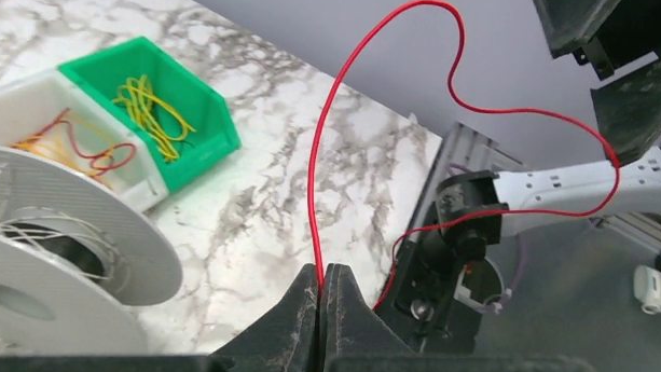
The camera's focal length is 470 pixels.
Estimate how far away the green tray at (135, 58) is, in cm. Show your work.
True size ~ 18.6 cm
Edges: (109, 48), (213, 164)
Apparent size = sqrt((213 - 109)**2 + (164 - 48)**2) = 156 px
Distance = focal length * true size / apparent size = 470 * 18.6 / 156 = 56.0 cm
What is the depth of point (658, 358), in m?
0.675
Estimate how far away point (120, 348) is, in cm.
36.7
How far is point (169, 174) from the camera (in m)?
0.529
